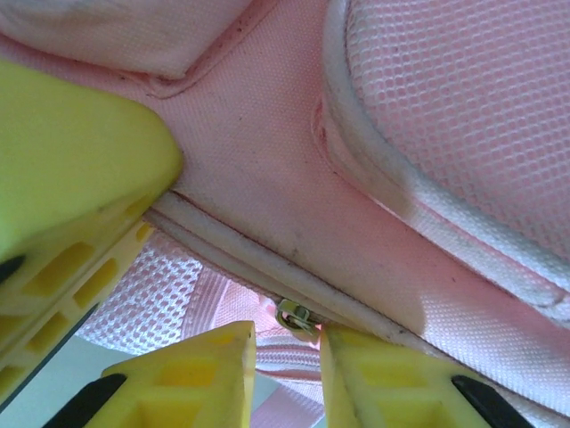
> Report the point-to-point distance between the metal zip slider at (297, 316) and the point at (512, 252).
4.7 cm.
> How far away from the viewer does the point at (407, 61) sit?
6.9 cm.
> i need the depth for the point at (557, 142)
6.7 cm.
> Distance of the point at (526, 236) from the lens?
6.3 cm.
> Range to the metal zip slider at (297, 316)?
8.4 cm.
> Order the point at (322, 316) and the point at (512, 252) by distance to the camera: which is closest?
The point at (512, 252).
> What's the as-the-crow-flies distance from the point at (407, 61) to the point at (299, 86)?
2.5 cm.
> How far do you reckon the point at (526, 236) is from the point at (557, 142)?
2.1 cm.
